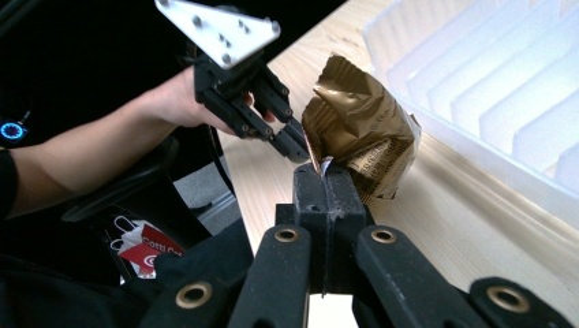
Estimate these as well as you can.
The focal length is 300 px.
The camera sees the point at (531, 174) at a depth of 17 centimetres.
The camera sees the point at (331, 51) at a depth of 47 centimetres.
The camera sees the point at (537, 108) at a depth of 24 centimetres.
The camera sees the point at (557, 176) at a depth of 20 centimetres.
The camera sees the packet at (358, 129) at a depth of 10 centimetres.
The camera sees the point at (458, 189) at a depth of 24 centimetres.
